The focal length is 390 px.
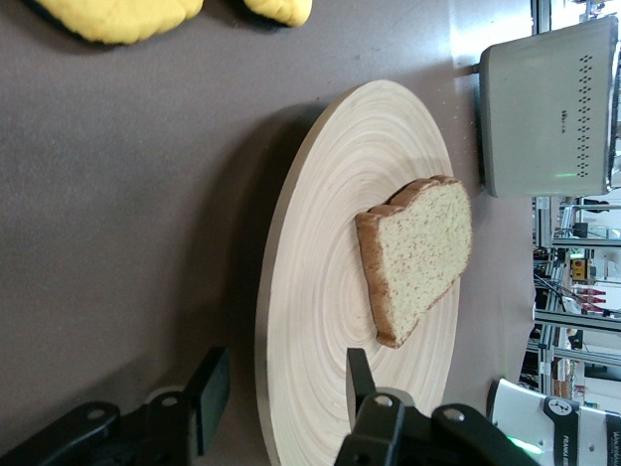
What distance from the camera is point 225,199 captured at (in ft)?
0.67

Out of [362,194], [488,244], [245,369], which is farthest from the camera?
[488,244]

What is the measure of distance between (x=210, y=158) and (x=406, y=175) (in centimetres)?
18.7

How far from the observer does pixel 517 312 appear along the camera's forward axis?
3.465ft

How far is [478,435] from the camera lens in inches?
3.83

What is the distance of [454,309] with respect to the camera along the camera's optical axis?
0.41 meters

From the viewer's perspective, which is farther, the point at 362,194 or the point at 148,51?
the point at 362,194

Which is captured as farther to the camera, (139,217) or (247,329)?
(247,329)

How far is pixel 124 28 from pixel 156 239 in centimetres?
8.4

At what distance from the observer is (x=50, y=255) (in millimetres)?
138

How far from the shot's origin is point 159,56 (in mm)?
171

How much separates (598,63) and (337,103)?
0.50m

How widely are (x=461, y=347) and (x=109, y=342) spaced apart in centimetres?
55.9

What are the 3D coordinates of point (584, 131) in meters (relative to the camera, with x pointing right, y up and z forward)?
(0.392, 0.145, 0.546)

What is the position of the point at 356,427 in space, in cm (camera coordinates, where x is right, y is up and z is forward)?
(1.2, -5.2, 10.1)

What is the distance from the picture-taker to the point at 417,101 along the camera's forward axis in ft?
0.96

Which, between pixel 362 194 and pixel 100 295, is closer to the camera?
pixel 100 295

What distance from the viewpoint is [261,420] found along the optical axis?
176 millimetres

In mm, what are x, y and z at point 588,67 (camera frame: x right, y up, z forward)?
(376, 224, 518)

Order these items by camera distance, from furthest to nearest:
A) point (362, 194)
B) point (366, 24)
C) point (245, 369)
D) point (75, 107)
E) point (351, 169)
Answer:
point (366, 24)
point (362, 194)
point (351, 169)
point (245, 369)
point (75, 107)

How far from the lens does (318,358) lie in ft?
0.81

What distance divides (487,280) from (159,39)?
0.72 meters

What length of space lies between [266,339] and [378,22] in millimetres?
302
